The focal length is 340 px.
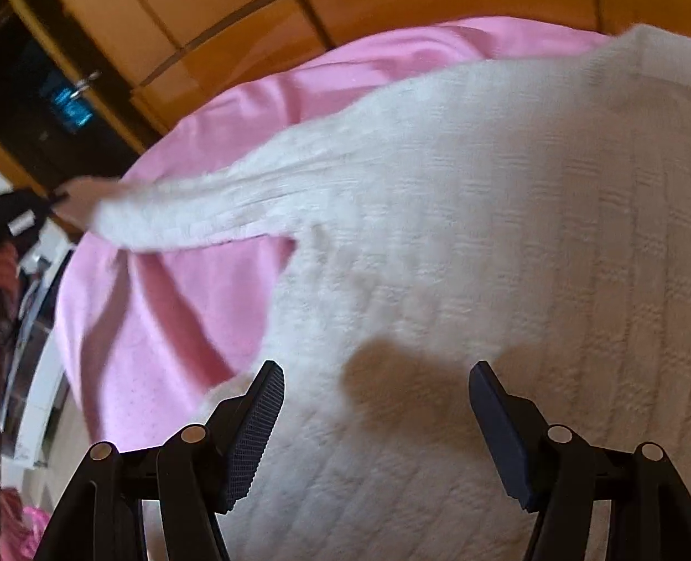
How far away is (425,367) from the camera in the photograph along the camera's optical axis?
0.135 m

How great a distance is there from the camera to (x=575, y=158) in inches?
5.32

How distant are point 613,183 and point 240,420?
0.597ft

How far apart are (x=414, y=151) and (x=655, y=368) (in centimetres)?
16.5

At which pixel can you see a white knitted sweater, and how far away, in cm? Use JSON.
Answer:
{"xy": [543, 300], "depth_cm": 12.2}

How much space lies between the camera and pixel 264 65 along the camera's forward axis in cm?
51.9

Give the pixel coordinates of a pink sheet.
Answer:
[167,321]

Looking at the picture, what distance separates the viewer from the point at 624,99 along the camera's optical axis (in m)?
0.126

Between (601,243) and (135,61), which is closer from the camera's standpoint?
(601,243)

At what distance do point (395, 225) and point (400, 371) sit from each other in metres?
0.074

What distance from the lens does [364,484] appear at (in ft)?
0.404

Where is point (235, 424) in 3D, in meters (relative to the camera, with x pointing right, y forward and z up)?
(-0.031, 0.085, -0.039)

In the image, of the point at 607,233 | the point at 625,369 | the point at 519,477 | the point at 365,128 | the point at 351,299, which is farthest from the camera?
the point at 365,128

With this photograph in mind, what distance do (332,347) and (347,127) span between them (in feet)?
0.485

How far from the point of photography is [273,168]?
242 mm

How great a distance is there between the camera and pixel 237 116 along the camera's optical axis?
0.437 meters

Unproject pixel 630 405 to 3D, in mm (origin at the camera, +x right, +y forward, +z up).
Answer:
(103, 86, -47)

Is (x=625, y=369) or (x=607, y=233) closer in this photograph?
(x=625, y=369)

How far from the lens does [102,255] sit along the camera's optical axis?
0.432 m
